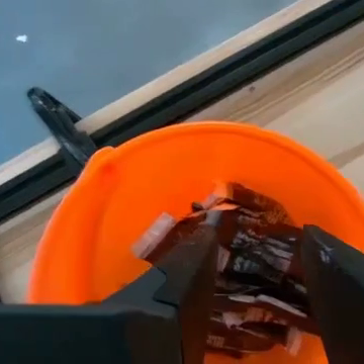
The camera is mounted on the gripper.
Input: The orange cup at pixel (89, 233): nearer than 0.043 metres to the end effector's fingertips?
(A) Yes
(B) No
Output: (B)
